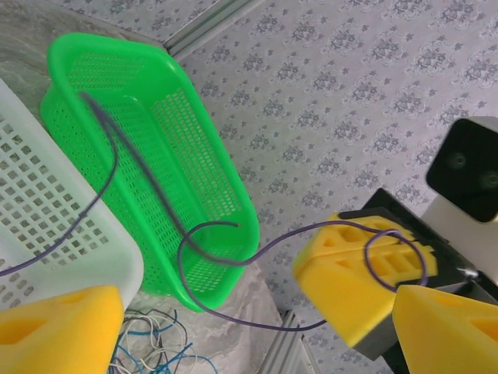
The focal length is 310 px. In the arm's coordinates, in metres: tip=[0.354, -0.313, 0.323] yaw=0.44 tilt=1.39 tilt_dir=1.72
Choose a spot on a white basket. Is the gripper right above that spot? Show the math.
White basket: at (43, 192)
Going straight down, the gripper lands: left of the picture
Error right in the picture ≈ -0.017 m (measured in the arm's xy plane; from this camera angle, the point appears right of the landing spot)
Error up in the picture ≈ 0.149 m
Picture right, in the arm's axes = (cos(yaw), sin(yaw)) = (cos(0.44), sin(0.44)) = (0.905, 0.426)
Picture up, in the arm's axes = (-sin(yaw), cos(yaw)) = (-0.426, 0.905)
Move = error right * picture right + error up * picture up = -0.017 * (0.905, 0.426) + 0.149 * (-0.426, 0.905) = (-0.079, 0.128) m
Target = tip + move = (0.354, -0.313) + (-0.079, 0.128) = (0.275, -0.185) m
Length of the move = sqrt((-0.079)^2 + 0.128^2) = 0.150 m
Lined up (within 0.02 m)? 0.150 >= 0.02, so no
